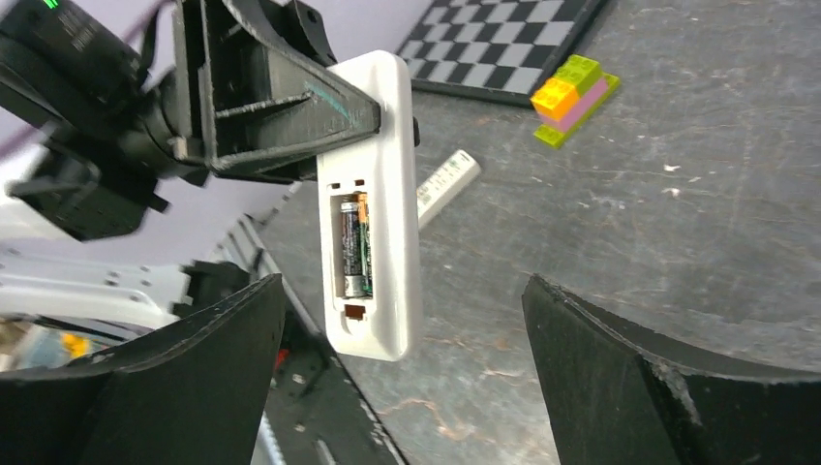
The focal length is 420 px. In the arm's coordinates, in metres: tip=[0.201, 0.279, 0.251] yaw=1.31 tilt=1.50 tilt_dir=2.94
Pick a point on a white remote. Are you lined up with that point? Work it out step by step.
White remote: pixel (460, 169)
Going straight down, the gripper lands at: (583, 404)
Gap right in the picture ≈ -0.075 m
Gap up in the picture ≈ 0.262 m
Picture right, in the arm's axes = (cos(yaw), sin(yaw)) = (cos(1.31), sin(1.31)) = (0.258, 0.966)
Picture up, in the arm's axes = (-sin(yaw), cos(yaw)) = (-0.966, 0.258)
Move = gap right × picture right + gap up × picture up = -0.075 × (0.258, 0.966) + 0.262 × (-0.966, 0.258) = (-0.272, -0.005) m
New position = tip + move = (0.201, 0.279) + (-0.272, -0.005) = (-0.071, 0.274) m
Length of the move = √((-0.272)² + (-0.005)²) = 0.272 m
Lined up (within 0.02 m)? 0.272 ≥ 0.02, so no
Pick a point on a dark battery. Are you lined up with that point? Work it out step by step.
Dark battery: pixel (349, 208)
Going straight down, the gripper lands at: (583, 404)
Gap right in the picture ≈ -0.028 m
Gap up in the picture ≈ 0.042 m
Picture right, in the arm's axes = (cos(yaw), sin(yaw)) = (cos(1.31), sin(1.31)) = (0.258, 0.966)
Picture up, in the arm's axes = (-sin(yaw), cos(yaw)) = (-0.966, 0.258)
Move = gap right × picture right + gap up × picture up = -0.028 × (0.258, 0.966) + 0.042 × (-0.966, 0.258) = (-0.048, -0.016) m
New position = tip + move = (0.201, 0.279) + (-0.048, -0.016) = (0.153, 0.263) m
Length of the move = √((-0.048)² + (-0.016)²) = 0.051 m
Lined up (within 0.02 m)? 0.051 ≥ 0.02, so no
